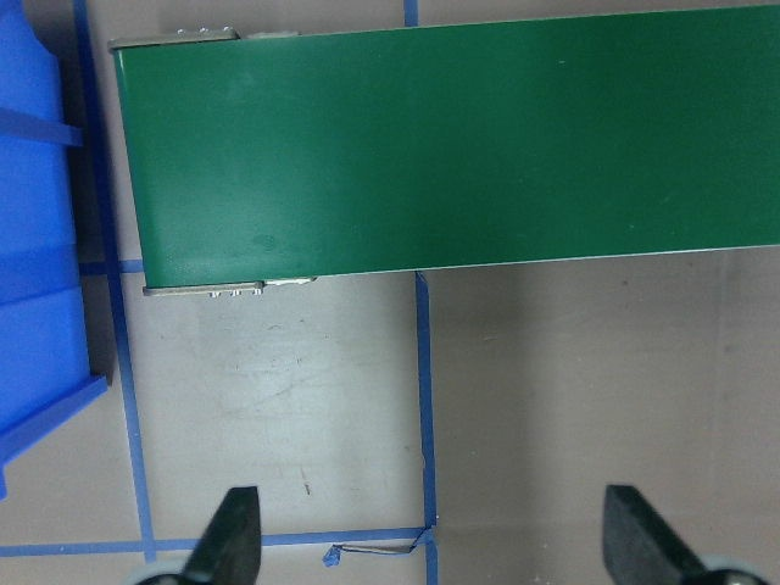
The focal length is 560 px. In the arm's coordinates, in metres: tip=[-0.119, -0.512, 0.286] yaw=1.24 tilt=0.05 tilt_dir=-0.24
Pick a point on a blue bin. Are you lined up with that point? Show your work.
Blue bin: at (46, 384)
Spot straight below the gripper: (407, 310)
Offset right in the image ≈ -0.247 m
Offset up in the image ≈ -0.036 m
Image right, in the arm's axes = (cos(yaw), sin(yaw)) = (cos(1.24), sin(1.24)) = (0.325, 0.946)
Image up, in the arm's axes = (-sin(yaw), cos(yaw)) = (-0.946, 0.325)
Move = offset right × image right + offset up × image up = -0.247 × (0.325, 0.946) + (-0.036) × (-0.946, 0.325) = (-0.046, -0.245) m
New position = tip + move = (-0.119, -0.512) + (-0.046, -0.245) = (-0.165, -0.757) m
Length of the move = √((-0.046)² + (-0.245)²) = 0.249 m
Lined up (within 0.02 m)? 0.249 ≥ 0.02, so no
